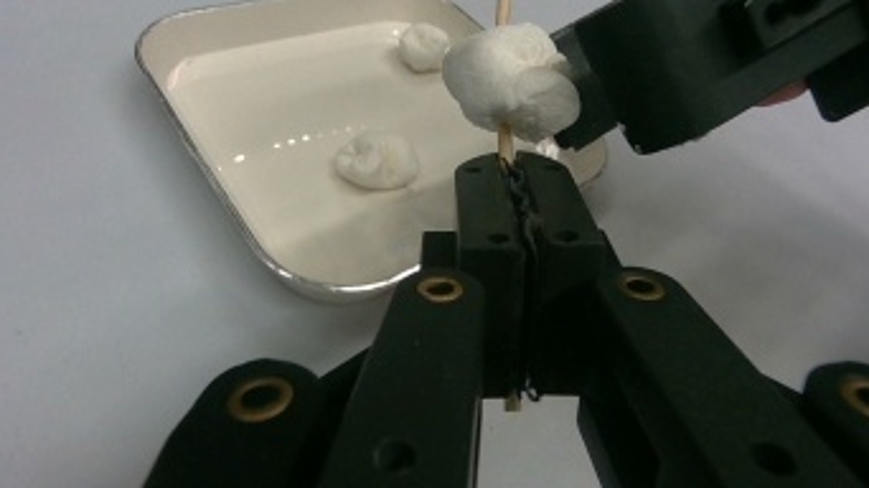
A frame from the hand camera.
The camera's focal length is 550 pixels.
**Question:** If the image were wrongly displayed as its mirror image, which way would one look from the white blob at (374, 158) to find the marshmallow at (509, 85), right or left?
**Answer:** Left.

**Question:** Sweeping the white blob closer to the marshmallow: fingers go on which side of the white blob, left or right, in the camera view?
**Answer:** Left.

**Question:** If a lamp at the camera lit two equally pale objects, which would get more light, the marshmallow or the white blob?
**Answer:** The marshmallow.

